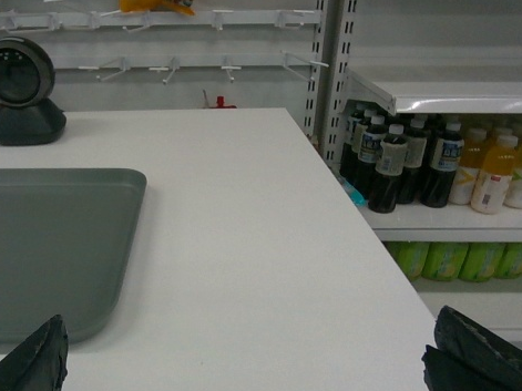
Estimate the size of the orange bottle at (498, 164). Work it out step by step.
Physical size ≈ 18.4 cm
Endpoints: (482, 211), (509, 135)
Size in pixels = √((509 - 482)² + (211 - 135)²) = 81 px
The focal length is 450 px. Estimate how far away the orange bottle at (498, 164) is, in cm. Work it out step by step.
Distance = focal length · physical size / size in pixels = 450 · 18.4 / 81 = 102.2 cm
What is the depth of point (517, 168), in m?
1.059
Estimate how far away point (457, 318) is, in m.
0.094
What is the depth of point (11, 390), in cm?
7.4
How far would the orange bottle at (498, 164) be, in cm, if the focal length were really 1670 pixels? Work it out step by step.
Distance = focal length · physical size / size in pixels = 1670 · 18.4 / 81 = 379.4 cm
